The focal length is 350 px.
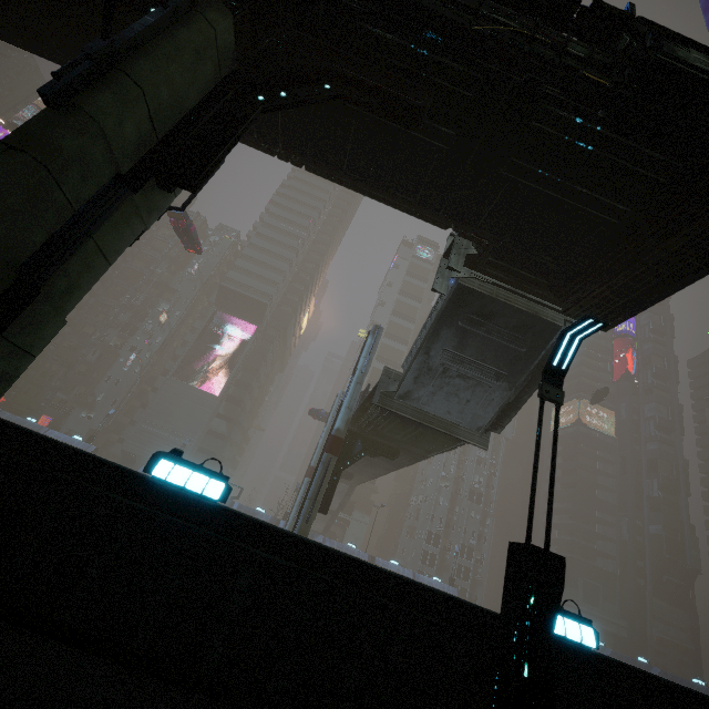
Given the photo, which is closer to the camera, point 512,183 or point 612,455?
point 512,183

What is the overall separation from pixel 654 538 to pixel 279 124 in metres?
85.4

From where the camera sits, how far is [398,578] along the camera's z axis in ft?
17.9

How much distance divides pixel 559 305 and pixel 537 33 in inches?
339

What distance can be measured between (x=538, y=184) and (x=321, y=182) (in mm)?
78046

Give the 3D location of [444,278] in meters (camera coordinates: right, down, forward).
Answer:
(3.22, -2.71, 12.65)

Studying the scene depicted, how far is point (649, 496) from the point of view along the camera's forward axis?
66.1 meters

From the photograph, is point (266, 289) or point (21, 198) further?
point (266, 289)

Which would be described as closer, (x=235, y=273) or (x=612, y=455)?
(x=235, y=273)

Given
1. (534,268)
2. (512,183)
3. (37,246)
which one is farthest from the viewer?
(534,268)

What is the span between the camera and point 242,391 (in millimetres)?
61906

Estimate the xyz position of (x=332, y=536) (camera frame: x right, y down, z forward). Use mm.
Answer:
(-3683, 31069, 60438)

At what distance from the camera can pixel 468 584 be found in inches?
2228

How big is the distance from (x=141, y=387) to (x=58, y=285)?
2648 inches

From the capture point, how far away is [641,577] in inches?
2397

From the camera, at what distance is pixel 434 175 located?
31.0 feet

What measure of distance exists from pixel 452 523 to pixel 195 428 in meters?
45.8

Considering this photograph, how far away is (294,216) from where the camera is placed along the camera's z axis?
72.6m

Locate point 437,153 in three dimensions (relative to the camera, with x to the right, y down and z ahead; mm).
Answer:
(2081, -5069, 8938)

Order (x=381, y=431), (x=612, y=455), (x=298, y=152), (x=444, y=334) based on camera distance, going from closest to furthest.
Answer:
(x=298, y=152) → (x=444, y=334) → (x=381, y=431) → (x=612, y=455)

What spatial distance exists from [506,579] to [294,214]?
76424 mm

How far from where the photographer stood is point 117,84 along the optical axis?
475 cm

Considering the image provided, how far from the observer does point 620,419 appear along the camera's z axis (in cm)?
7581
